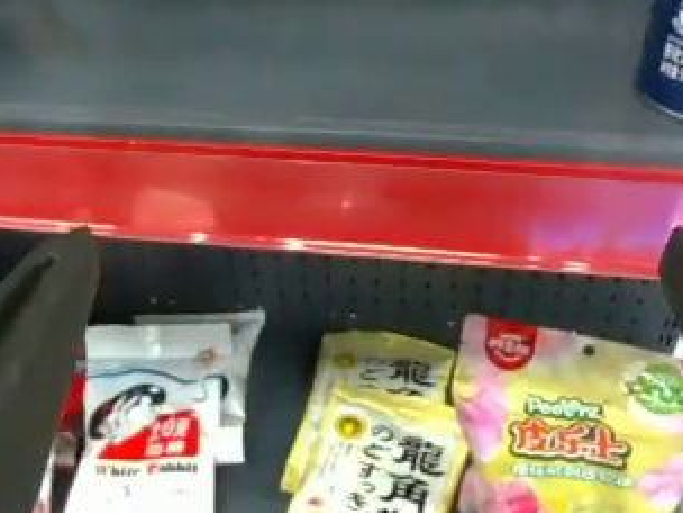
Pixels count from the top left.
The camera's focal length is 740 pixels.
### I'd like the distance from the camera to point (34, 442). No need to be exact. Use a full sentence.
Measured from the camera, point (34, 442) is 0.10 m away.

### How far apart, point to point, are point (64, 64) and point (223, 151)? No need to be exact. Use a full sentence.
From point (64, 64) to point (223, 151) it is 0.12 m.

### I want to know how far point (612, 95) is from the camera. No need to be exact. Use a full sentence.
The scene depth at point (612, 95) is 0.30 m.

### What's the distance between point (198, 374) and point (34, 442)? No need to be exact. Use a full sentence.
The distance of point (198, 374) from point (34, 442) is about 0.60 m.

### Between point (64, 64) and point (198, 374), which is nearer the lens? Use a full sentence.
Of point (198, 374) and point (64, 64), nearest the camera position is point (64, 64).

### From where this photo was taken, how far away is point (223, 151)? No need to be exact. Use a full sentence.
The range from the camera to point (223, 151) is 0.28 m.

### What distance is there between point (380, 23) and point (389, 313)? No need to be exact. Use a full sentence.
In the real scene, point (380, 23) and point (389, 313) are separated by 0.41 m, point to point.

